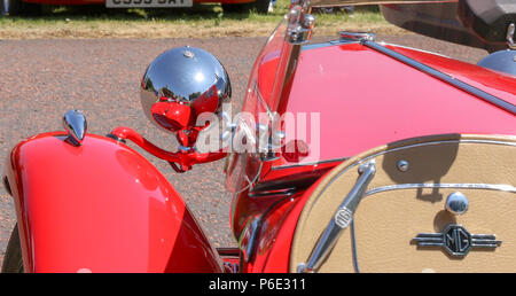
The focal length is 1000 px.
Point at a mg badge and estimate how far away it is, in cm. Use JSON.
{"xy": [456, 240], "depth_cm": 151.2}
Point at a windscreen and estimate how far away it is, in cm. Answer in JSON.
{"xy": [249, 113], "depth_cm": 179.7}
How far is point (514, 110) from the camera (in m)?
1.679
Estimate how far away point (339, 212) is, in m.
1.490
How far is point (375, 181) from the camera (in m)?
1.514
